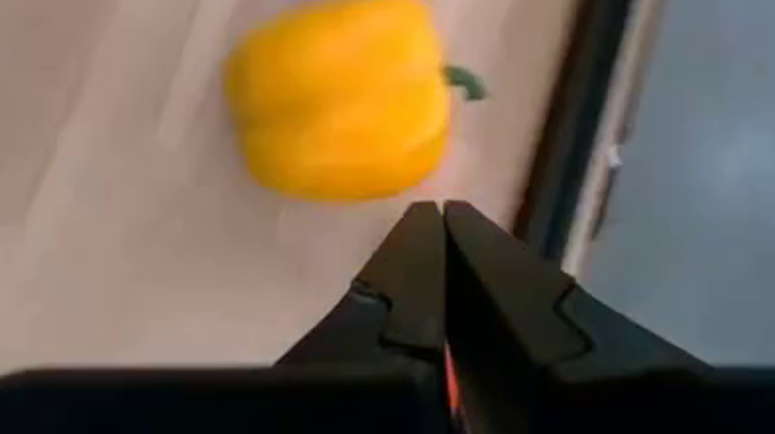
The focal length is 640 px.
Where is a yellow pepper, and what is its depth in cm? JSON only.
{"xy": [339, 79], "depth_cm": 20.8}
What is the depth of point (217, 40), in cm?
26.8
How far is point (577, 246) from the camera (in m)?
0.282
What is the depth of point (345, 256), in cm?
27.2
